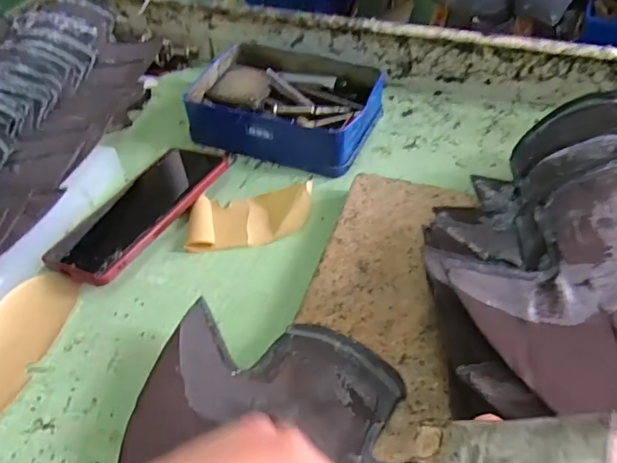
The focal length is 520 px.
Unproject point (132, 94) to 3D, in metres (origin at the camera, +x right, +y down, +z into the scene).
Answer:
(-0.192, -0.149, 0.572)

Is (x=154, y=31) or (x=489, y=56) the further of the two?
(x=154, y=31)

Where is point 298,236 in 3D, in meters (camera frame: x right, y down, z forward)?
(-0.008, 0.005, 0.442)

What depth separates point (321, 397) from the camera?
1.039 feet

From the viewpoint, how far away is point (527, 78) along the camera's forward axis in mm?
534

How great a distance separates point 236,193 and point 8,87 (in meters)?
0.243

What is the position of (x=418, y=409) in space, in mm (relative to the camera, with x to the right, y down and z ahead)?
(66, 106, 313)

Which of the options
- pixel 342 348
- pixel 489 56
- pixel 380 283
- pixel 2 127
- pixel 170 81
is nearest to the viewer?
pixel 342 348

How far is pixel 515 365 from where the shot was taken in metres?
0.271

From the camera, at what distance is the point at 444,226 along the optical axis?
1.179 feet

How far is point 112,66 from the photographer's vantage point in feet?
1.885

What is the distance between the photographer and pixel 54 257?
43.5cm

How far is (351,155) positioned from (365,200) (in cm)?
7.0

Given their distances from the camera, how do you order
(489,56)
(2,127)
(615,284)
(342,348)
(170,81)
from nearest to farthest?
(615,284) < (342,348) < (2,127) < (489,56) < (170,81)

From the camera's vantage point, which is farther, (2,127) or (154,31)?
(154,31)

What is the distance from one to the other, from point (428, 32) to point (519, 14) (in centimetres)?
95.1

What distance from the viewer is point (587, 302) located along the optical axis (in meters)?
0.280

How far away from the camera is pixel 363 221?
1.381 ft

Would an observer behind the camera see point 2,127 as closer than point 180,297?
No

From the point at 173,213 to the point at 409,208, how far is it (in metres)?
0.197

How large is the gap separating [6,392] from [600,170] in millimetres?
425

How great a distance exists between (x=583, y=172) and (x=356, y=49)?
1.091 ft

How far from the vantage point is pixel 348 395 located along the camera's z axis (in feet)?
1.038
